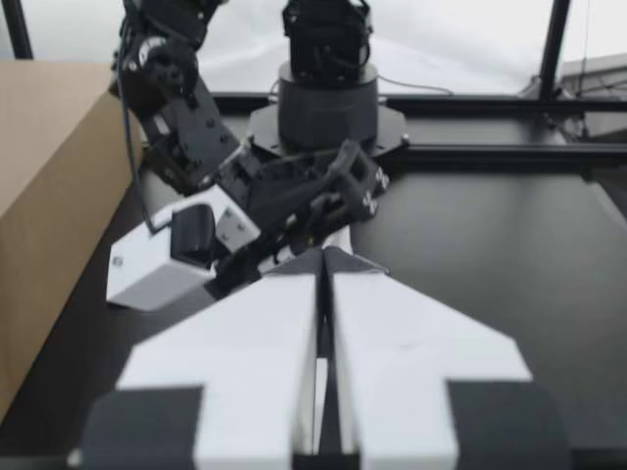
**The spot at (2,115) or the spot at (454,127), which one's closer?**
The spot at (2,115).

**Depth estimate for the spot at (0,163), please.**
48.4 cm.

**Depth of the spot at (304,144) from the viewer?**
73.8 cm.

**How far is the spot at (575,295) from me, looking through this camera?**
55.1 cm.

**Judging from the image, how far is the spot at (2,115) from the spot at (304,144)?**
31.8 cm.

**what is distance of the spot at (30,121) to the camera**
54.4 cm.

